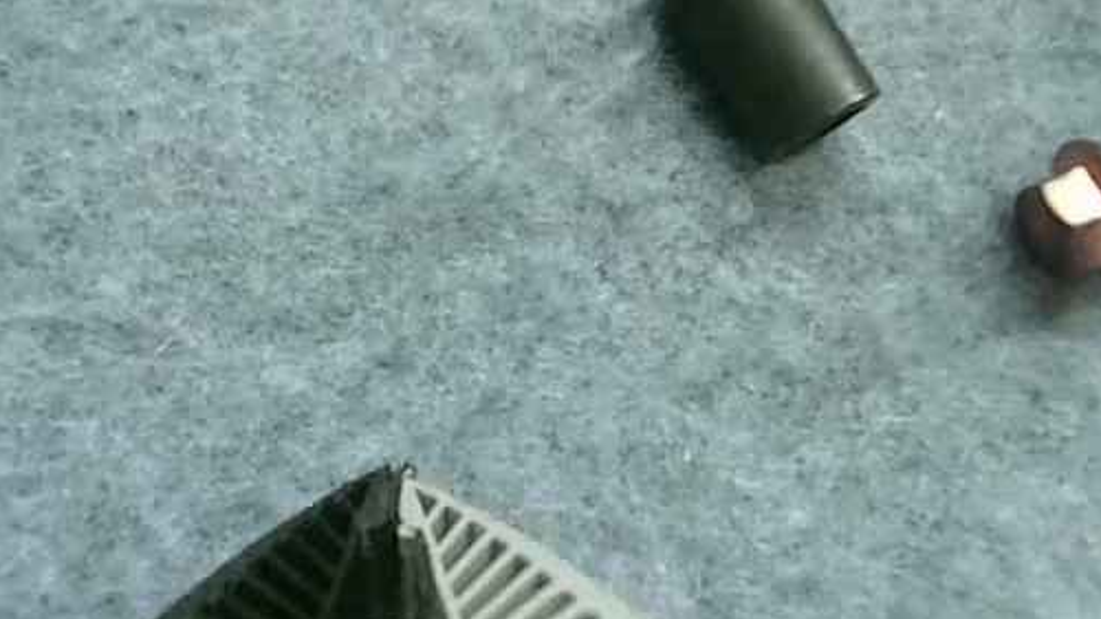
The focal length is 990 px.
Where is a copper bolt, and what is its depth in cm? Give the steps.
Location: (1086, 221)
Endpoints: (1086, 142), (1086, 272)
Span in pixels = 272 - 142 = 130 px
Actual span ~ 1.7 cm
Distance from the camera = focal length * actual span / span in pixels = 990 * 1.7 / 130 = 12.9 cm
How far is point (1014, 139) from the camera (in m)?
0.15
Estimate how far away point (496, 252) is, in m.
0.14
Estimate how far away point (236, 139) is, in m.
0.15
